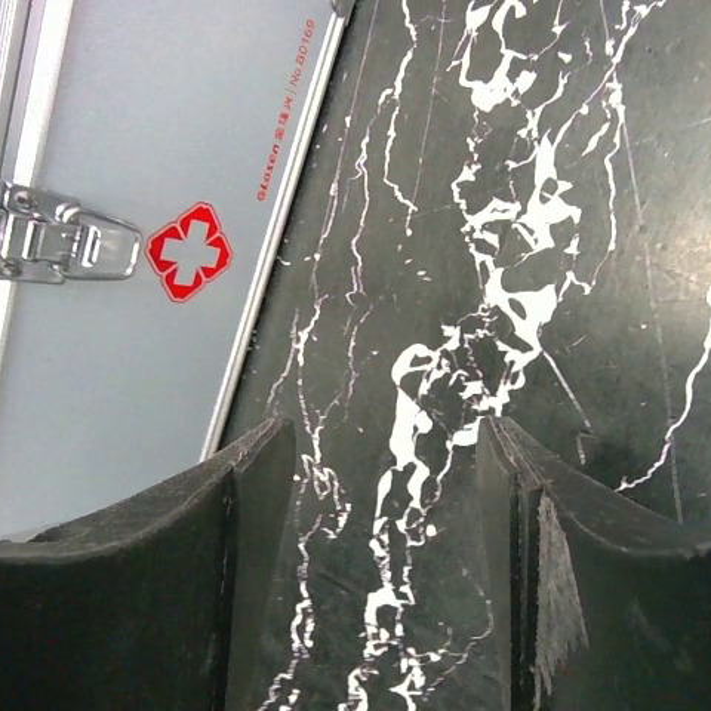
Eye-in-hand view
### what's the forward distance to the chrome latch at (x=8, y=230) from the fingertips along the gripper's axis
Approx. 5.3 centimetres.

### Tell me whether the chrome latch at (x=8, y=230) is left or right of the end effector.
I'd say left.

